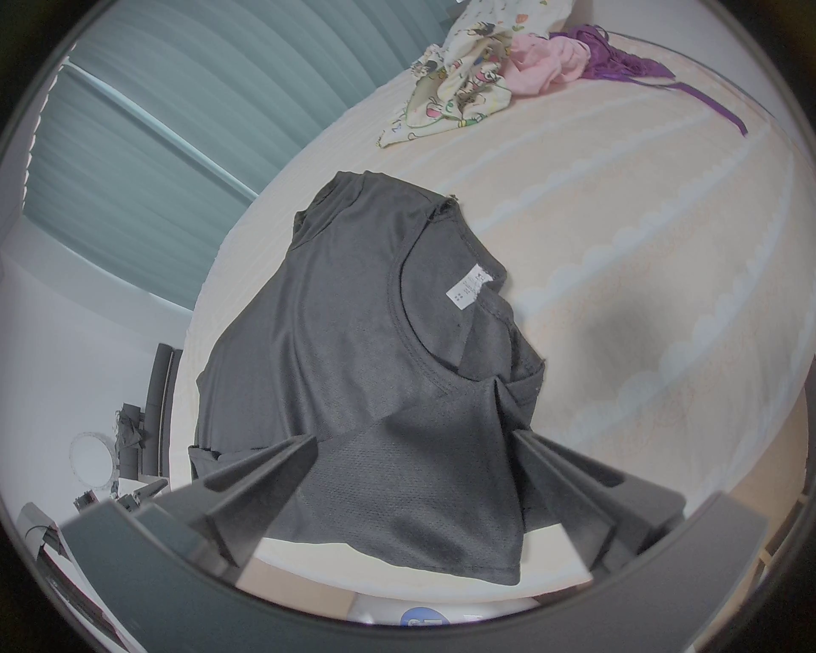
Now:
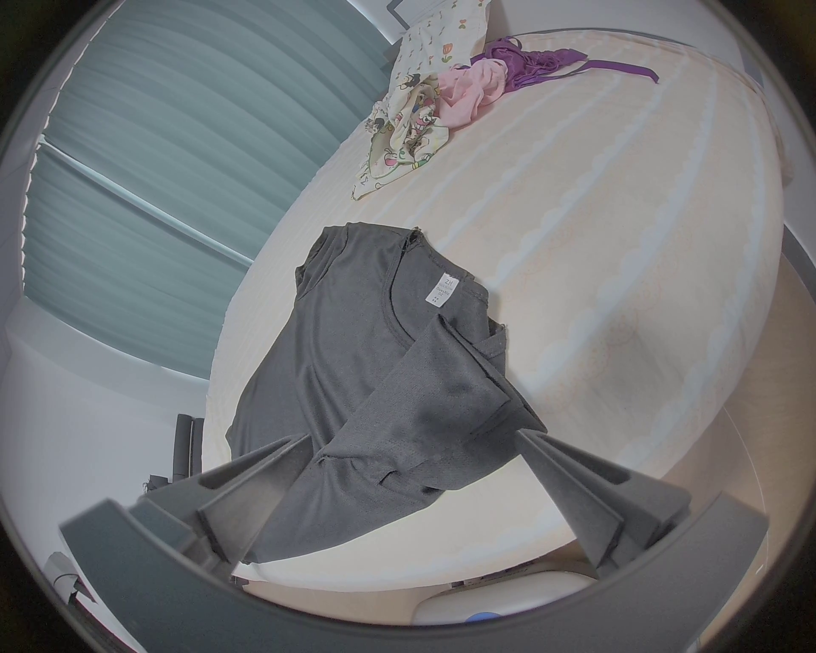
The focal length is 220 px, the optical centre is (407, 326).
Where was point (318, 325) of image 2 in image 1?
[308, 287]
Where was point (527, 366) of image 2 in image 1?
[558, 422]
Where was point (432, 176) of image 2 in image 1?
[481, 140]
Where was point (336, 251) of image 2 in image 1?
[345, 202]
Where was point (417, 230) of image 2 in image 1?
[453, 199]
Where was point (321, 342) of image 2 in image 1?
[306, 307]
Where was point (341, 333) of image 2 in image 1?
[331, 303]
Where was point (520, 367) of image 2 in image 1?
[550, 420]
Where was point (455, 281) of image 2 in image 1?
[489, 278]
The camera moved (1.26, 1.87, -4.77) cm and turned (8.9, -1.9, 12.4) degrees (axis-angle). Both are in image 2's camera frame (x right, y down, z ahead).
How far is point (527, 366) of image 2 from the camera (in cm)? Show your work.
Match in image 1: (558, 422)
Lens distortion: too large to triangulate
Depth ≈ 13.2 cm
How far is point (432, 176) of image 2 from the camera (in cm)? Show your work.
Match in image 1: (481, 140)
Lens distortion: too large to triangulate
Depth ≈ 27.8 cm
